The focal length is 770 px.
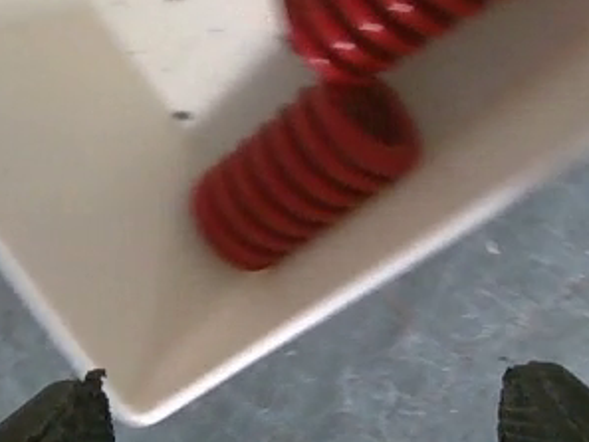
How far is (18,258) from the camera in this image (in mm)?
173

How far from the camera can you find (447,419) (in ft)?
0.741

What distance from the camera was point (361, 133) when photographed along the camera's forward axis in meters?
0.166

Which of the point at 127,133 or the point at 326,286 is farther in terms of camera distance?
the point at 127,133

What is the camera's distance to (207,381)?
16.7 cm

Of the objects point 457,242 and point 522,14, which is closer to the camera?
point 522,14

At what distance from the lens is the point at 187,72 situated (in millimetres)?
211

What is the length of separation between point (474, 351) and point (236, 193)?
3.09 inches

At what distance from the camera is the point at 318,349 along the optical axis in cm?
23.6

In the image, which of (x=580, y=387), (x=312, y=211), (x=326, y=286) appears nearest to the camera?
(x=580, y=387)

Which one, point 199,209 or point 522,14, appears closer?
point 522,14

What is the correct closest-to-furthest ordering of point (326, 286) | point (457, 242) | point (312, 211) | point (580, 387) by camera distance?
point (580, 387)
point (326, 286)
point (312, 211)
point (457, 242)

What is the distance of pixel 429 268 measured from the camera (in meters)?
0.210

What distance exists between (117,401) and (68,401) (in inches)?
3.65

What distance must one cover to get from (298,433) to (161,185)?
0.094 meters

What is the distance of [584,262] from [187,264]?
9.8 centimetres

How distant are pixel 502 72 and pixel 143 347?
104mm

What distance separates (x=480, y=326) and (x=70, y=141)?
11.6 cm

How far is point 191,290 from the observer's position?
0.203 m

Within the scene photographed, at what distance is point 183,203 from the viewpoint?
0.700 ft

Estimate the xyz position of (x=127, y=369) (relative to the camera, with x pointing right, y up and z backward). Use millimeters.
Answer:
(-38, -34, -181)

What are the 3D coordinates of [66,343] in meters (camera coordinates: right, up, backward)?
(-0.051, -0.027, -0.176)

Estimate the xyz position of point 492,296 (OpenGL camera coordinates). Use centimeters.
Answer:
(5.0, -1.9, -20.5)
